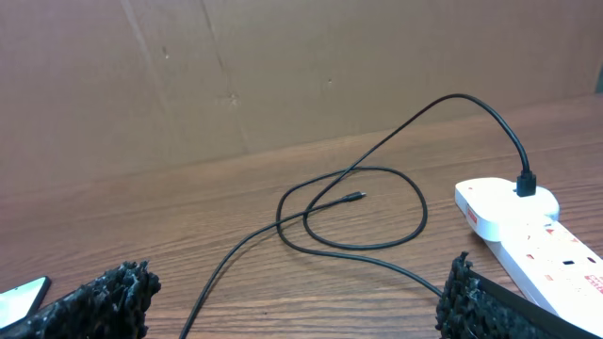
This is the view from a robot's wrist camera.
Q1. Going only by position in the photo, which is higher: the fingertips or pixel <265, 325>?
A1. the fingertips

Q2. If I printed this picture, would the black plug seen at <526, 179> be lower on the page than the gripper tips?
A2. no

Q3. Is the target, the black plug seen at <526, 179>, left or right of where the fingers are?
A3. right

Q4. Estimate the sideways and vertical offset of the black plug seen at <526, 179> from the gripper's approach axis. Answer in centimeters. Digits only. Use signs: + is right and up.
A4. 20.0, -4.9

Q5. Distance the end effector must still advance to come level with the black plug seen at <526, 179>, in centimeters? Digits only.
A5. 16.9

